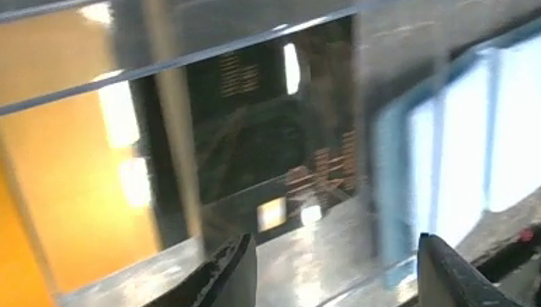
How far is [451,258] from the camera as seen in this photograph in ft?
0.390

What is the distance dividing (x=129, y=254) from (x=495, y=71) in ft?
0.614

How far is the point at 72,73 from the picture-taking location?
0.591ft

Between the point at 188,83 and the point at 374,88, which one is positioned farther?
the point at 374,88

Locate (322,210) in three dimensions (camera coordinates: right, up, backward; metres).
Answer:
(0.020, -0.021, -0.229)

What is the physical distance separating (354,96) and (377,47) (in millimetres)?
40

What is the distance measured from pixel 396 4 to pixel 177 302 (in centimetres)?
18.0

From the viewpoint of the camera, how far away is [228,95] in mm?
192

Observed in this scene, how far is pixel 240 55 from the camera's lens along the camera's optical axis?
0.623 feet

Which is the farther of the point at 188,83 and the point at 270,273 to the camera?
the point at 270,273

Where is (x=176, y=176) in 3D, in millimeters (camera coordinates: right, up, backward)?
(-31, -8, -208)

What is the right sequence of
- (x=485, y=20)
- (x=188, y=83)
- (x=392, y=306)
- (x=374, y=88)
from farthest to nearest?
1. (x=392, y=306)
2. (x=485, y=20)
3. (x=374, y=88)
4. (x=188, y=83)

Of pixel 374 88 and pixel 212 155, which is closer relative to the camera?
pixel 212 155

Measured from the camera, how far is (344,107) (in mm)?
216

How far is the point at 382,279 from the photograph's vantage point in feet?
1.023

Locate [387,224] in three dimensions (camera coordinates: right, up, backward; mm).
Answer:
(55, -33, -279)

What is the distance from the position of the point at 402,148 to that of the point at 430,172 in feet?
0.076

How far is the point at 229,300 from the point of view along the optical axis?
0.109m

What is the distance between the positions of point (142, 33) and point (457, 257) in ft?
0.383

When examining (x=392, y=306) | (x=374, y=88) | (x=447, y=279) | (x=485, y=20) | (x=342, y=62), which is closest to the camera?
(x=447, y=279)

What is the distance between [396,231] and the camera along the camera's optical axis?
0.919 ft

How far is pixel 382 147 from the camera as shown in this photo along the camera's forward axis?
255 mm

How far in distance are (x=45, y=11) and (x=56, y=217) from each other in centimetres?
6.1
